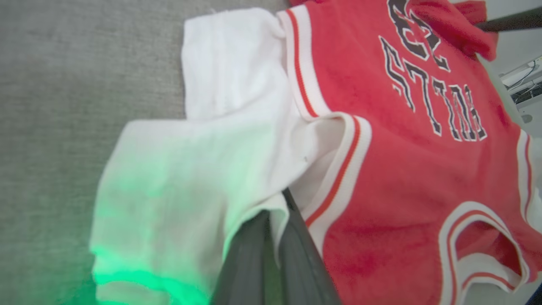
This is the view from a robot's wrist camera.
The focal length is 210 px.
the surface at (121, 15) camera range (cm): 8.8
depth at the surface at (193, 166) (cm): 7.8
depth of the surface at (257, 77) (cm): 10.0
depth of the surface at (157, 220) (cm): 7.1
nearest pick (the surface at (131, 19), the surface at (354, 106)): surface at (131, 19)
